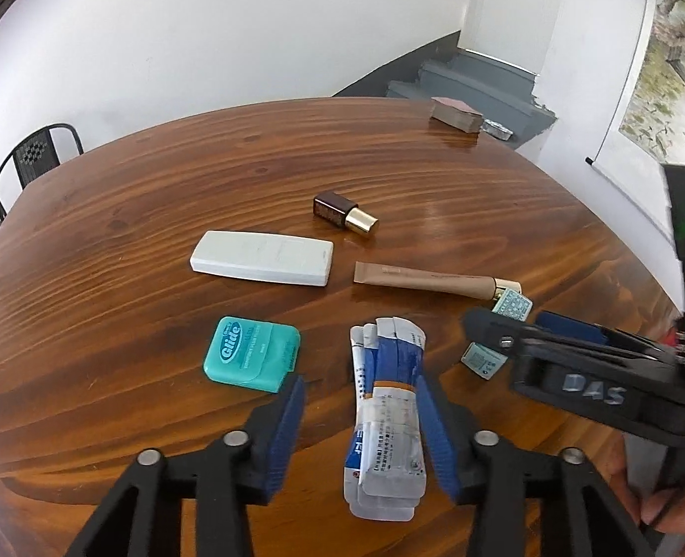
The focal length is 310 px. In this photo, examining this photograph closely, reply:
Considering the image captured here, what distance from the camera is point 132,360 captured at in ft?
0.529

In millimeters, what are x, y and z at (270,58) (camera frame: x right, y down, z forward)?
(-399, -1195, 1304)

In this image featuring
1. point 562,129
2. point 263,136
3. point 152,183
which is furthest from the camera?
point 562,129

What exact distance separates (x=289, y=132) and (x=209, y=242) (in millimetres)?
276

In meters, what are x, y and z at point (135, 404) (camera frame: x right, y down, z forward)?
(-0.127, 0.073, 0.142)

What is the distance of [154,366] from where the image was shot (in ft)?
0.528

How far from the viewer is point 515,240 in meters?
0.283

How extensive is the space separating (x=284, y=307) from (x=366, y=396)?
0.292ft

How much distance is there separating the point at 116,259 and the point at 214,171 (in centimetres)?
15.9

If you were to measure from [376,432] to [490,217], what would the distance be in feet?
0.900

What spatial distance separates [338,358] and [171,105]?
1737mm

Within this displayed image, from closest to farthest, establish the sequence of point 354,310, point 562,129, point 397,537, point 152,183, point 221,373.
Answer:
point 397,537, point 221,373, point 354,310, point 152,183, point 562,129

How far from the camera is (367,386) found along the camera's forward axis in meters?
0.140

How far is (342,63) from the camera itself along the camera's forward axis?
1470mm

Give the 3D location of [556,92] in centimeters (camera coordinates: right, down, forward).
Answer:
(101.6, -94.4, 100.7)

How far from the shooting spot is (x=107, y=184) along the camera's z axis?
0.314 m

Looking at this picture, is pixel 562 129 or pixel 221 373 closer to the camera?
pixel 221 373

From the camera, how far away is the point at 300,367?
17.2cm

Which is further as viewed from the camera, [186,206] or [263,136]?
[263,136]

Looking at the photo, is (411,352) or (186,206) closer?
(411,352)

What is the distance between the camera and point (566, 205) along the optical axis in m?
0.374

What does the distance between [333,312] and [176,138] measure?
16.52 inches

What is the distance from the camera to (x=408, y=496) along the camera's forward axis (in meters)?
0.101
